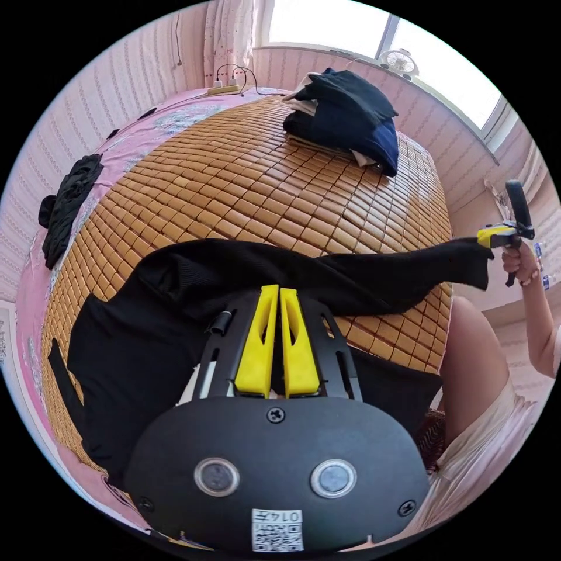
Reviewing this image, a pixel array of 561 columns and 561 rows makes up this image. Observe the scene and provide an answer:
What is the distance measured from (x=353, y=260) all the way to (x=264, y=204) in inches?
6.94

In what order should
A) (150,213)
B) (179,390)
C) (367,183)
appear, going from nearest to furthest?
(179,390)
(150,213)
(367,183)

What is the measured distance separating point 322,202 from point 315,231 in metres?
0.071

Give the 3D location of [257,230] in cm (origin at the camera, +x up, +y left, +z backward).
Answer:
(8.9, 4.1, -25.3)

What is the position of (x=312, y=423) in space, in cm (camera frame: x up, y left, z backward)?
(-4.5, -1.0, -4.2)

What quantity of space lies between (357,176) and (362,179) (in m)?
0.014

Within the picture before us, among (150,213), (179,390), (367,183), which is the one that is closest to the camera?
(179,390)

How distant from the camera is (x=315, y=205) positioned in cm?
27.3

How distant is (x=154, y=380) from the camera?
16.4 centimetres

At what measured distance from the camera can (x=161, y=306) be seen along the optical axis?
0.193 m

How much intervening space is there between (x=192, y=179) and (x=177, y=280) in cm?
24.0

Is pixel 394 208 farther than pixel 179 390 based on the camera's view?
Yes

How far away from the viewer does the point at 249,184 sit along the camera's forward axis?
0.279m

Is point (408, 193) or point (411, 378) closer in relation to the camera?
point (411, 378)

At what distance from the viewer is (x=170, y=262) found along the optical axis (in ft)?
0.660

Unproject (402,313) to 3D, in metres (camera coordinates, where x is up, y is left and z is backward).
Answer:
(-0.045, -0.199, -0.230)

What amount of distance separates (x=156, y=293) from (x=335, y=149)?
1.586ft

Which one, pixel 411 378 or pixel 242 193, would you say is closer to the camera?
pixel 411 378

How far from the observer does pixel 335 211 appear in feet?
0.893

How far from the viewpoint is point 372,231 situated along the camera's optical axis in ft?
0.882

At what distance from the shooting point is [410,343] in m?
0.216

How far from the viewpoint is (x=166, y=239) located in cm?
23.4

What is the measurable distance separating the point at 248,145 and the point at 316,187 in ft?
0.741
